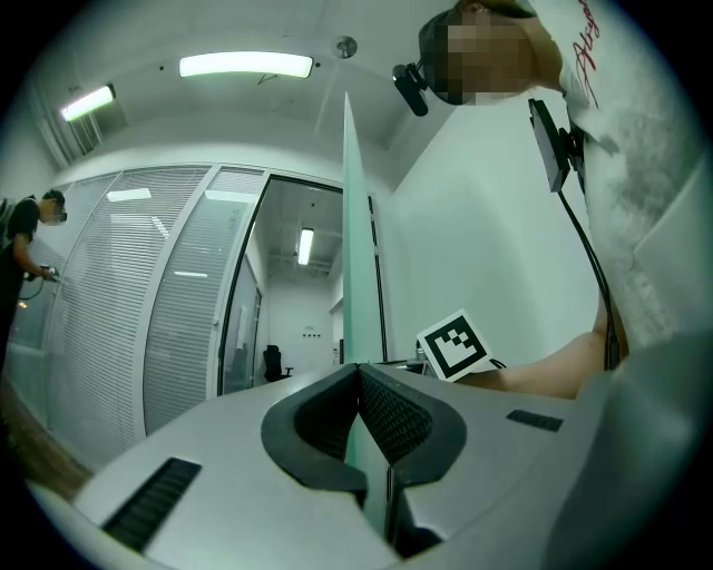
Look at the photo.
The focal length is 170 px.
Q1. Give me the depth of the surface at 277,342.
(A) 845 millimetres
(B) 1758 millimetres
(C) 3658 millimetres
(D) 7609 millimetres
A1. C

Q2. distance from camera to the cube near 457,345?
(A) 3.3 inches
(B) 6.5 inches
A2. B

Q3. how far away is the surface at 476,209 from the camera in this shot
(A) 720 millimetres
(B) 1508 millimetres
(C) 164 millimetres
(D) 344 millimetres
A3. A

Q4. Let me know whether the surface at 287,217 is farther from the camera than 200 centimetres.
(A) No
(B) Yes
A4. B

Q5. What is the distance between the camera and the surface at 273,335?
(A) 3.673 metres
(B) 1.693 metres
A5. A

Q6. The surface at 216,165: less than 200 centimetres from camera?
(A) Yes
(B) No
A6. A

